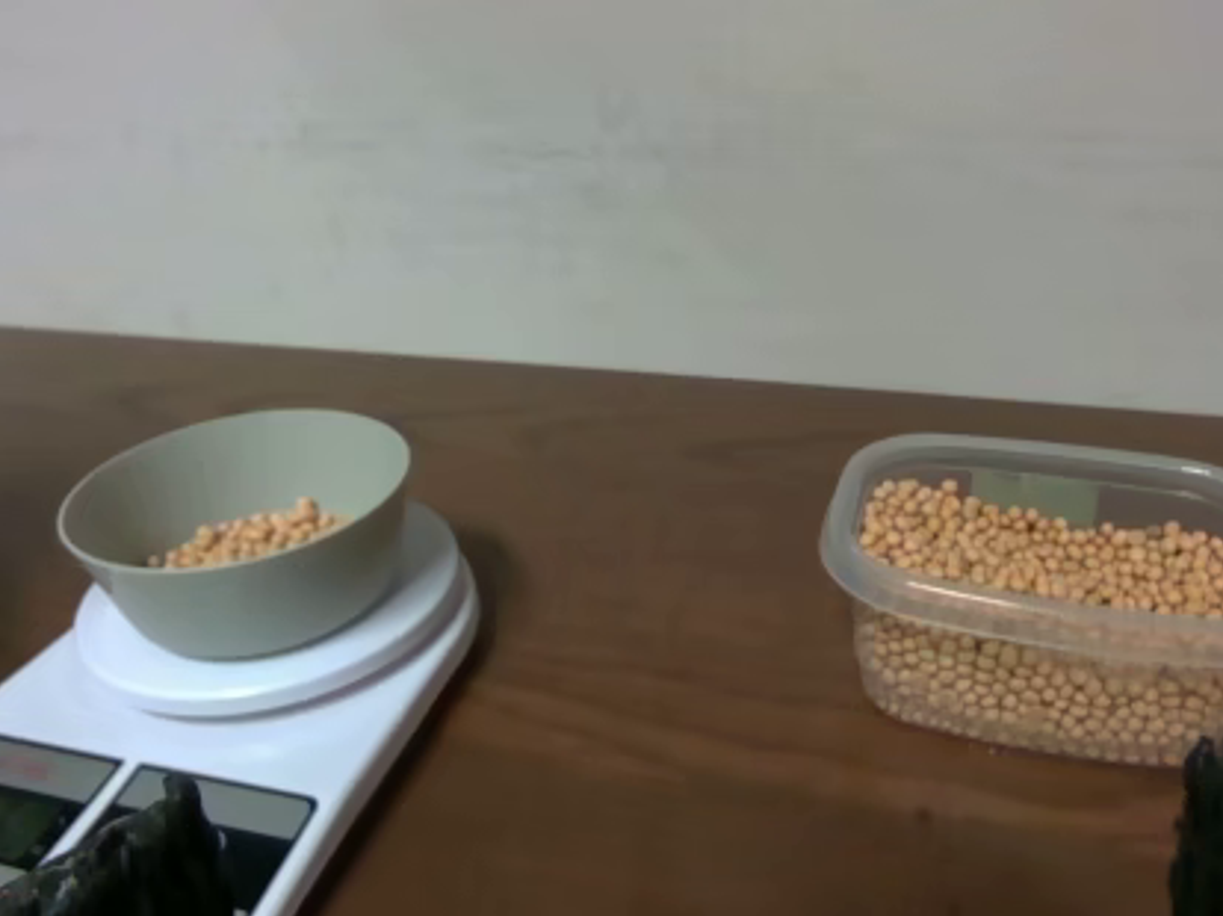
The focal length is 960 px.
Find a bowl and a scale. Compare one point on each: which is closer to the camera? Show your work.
Bowl: at (243, 462), depth ~ 39.4 cm
Scale: at (282, 725), depth ~ 32.5 cm
Compare the depths: 32.5 < 39.4
Closer: scale
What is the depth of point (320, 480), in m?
0.401
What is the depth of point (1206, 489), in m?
0.357
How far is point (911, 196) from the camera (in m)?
0.560
